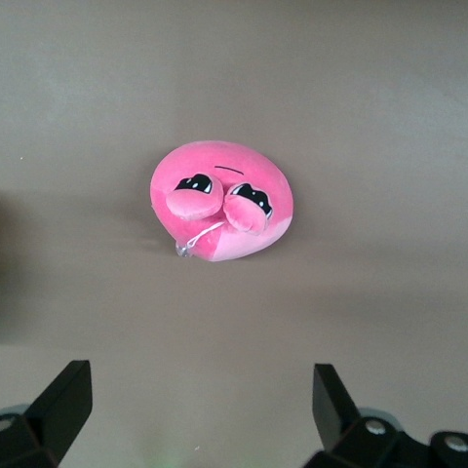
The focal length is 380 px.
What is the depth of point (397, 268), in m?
0.592
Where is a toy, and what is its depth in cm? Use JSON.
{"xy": [221, 197], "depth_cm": 39.7}
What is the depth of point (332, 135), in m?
0.548
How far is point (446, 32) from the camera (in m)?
0.518
